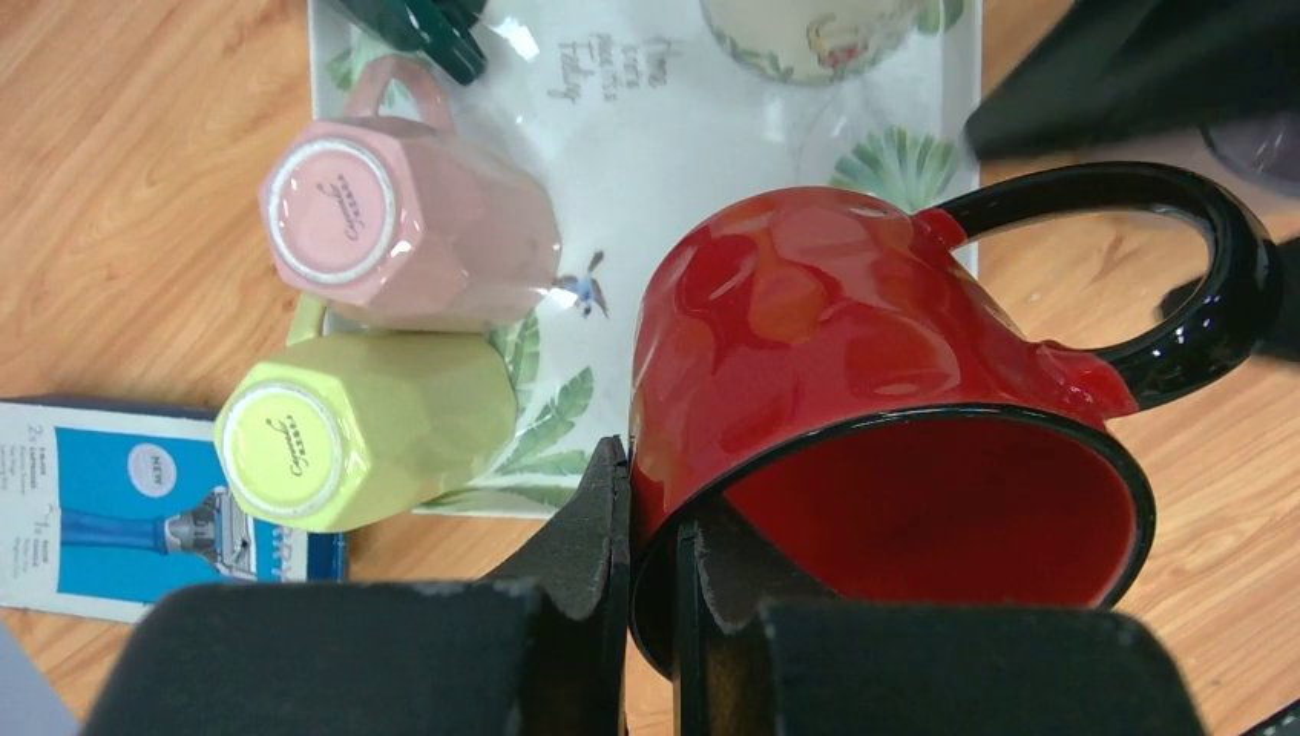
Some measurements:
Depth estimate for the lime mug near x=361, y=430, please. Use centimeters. roughly 22.6 cm
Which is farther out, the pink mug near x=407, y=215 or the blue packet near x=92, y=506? the blue packet
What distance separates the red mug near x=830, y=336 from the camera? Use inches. roughly 4.2 in
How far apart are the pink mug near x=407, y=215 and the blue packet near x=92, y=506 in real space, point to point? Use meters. roughly 0.280 m
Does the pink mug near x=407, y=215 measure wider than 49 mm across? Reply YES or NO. YES
